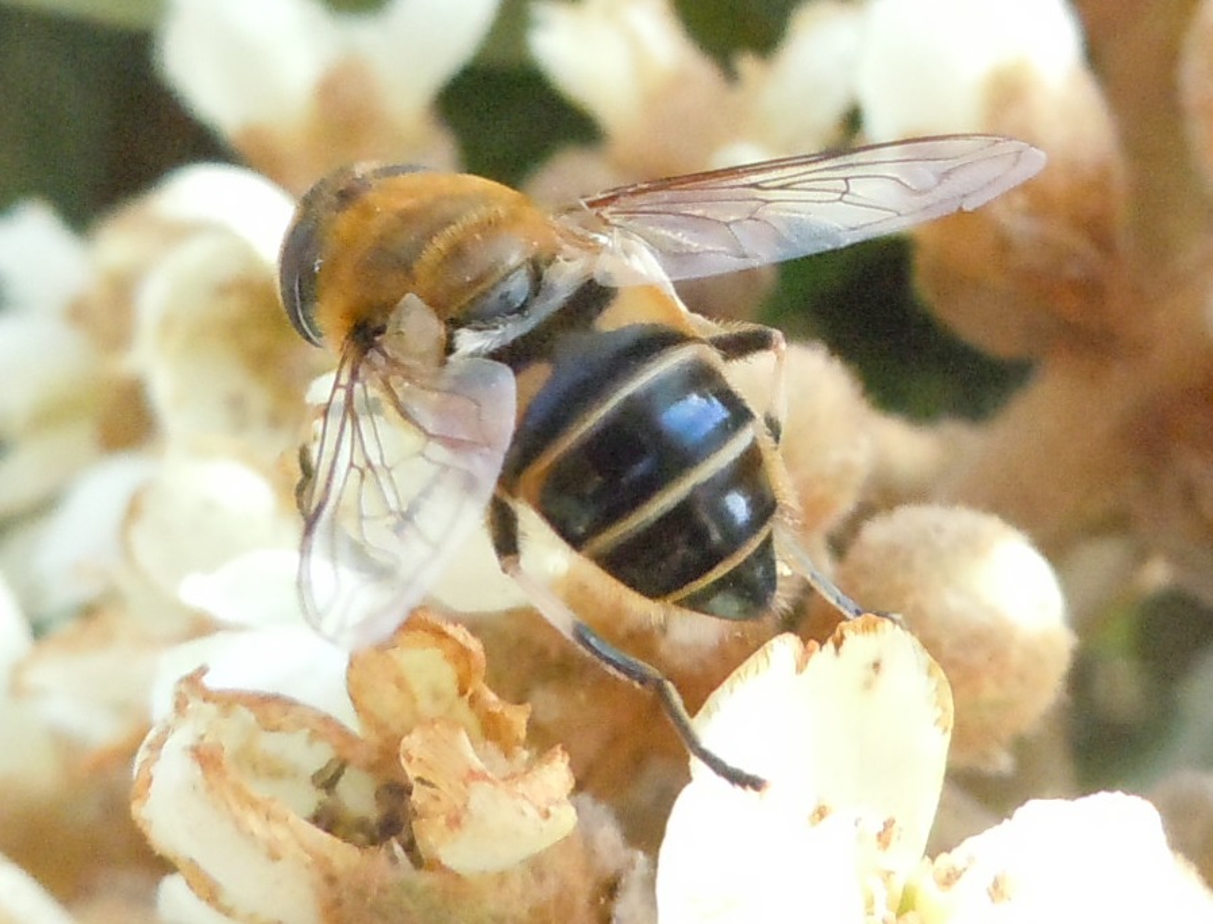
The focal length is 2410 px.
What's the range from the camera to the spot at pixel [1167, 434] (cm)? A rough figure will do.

Estimated at 6 cm.

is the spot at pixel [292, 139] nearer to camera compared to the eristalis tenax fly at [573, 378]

no

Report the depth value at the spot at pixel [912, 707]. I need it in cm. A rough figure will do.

The camera is 4 cm from the spot at pixel [912, 707].

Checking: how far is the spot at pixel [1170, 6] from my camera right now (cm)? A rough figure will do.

Its depth is about 6 cm.

